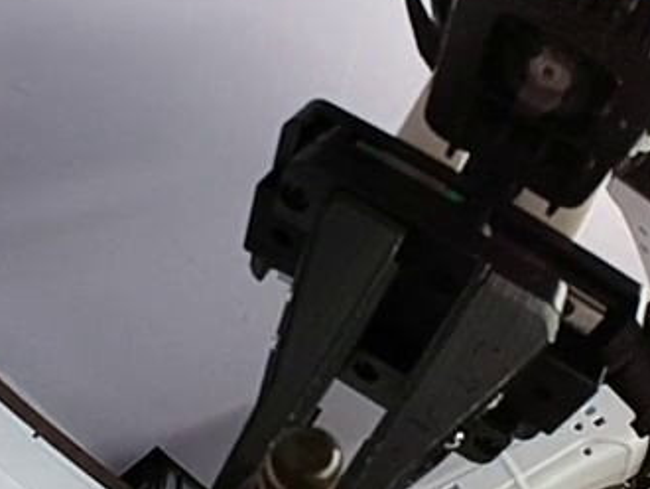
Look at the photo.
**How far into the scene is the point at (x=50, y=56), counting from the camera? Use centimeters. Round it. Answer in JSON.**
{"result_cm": 46}

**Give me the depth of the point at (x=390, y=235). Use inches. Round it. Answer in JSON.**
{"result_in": 5}

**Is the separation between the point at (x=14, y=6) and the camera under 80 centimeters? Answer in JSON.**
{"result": true}

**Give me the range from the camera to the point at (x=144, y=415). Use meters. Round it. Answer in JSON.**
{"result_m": 0.55}

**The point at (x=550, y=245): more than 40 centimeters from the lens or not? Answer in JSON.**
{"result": false}

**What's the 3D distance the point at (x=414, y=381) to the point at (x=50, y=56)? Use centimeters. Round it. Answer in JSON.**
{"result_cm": 44}

